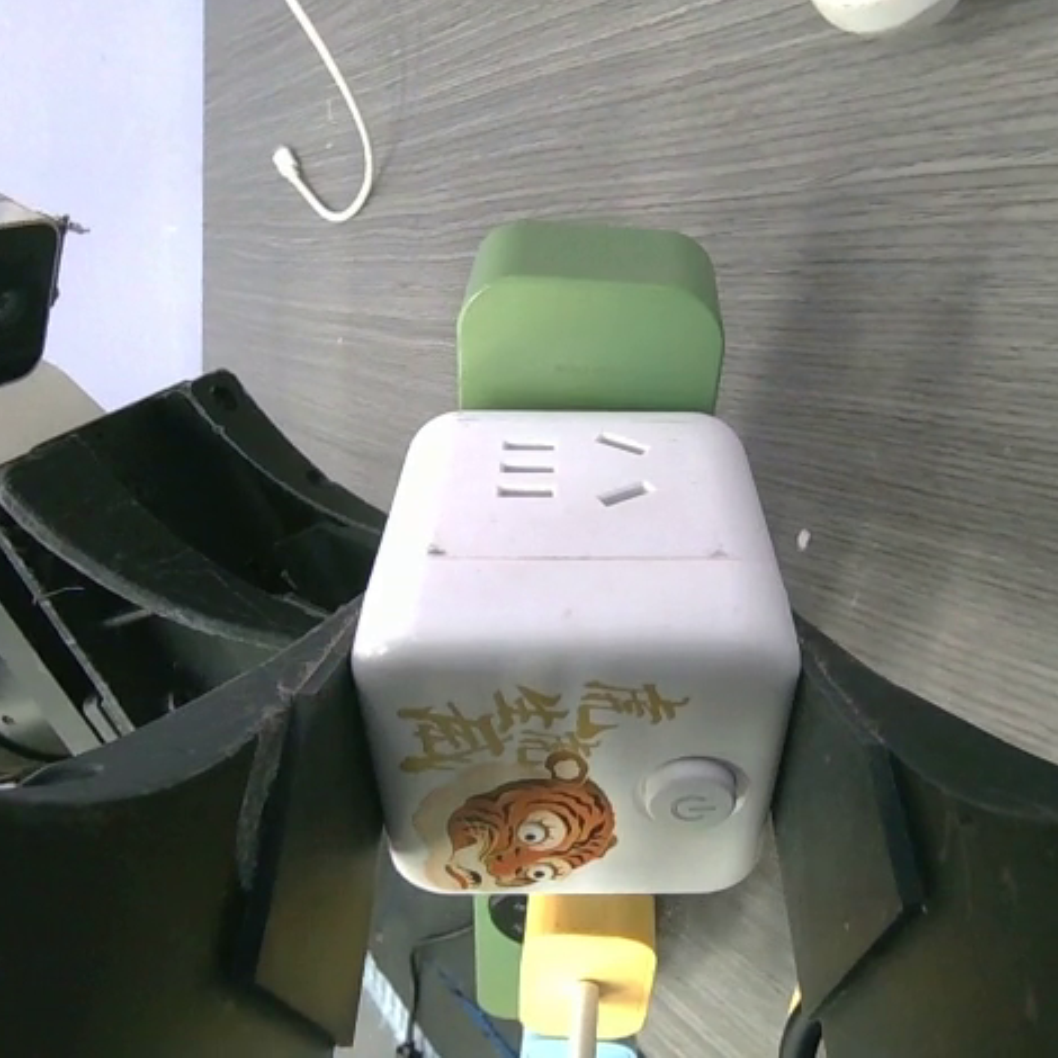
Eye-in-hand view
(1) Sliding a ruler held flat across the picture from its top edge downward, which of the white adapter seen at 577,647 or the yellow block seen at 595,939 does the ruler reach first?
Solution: The white adapter
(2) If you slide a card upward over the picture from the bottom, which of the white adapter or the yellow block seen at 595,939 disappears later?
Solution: The white adapter
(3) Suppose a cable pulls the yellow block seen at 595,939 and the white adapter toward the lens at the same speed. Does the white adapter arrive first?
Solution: Yes
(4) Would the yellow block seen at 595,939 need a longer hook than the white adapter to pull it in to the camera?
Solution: Yes
